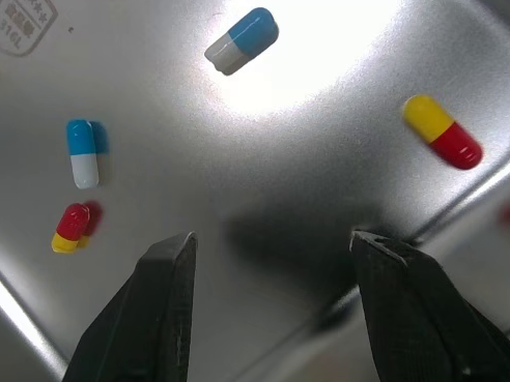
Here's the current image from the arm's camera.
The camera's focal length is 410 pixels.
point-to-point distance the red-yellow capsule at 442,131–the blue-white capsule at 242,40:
0.052 m
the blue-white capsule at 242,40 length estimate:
0.019 m
